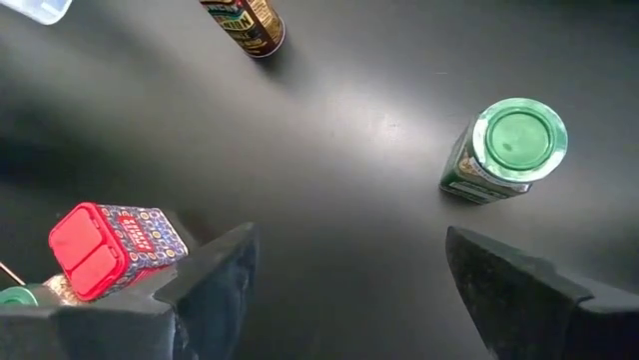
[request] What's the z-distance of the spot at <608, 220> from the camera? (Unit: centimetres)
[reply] 24.4 centimetres
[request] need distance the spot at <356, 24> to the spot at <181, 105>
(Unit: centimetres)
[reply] 20.0 centimetres
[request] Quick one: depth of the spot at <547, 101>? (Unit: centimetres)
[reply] 26.5 centimetres
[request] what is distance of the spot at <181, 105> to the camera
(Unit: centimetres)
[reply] 34.6 centimetres
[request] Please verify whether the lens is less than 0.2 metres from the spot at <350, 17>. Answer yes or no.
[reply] no
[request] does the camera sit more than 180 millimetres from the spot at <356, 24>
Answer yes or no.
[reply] yes
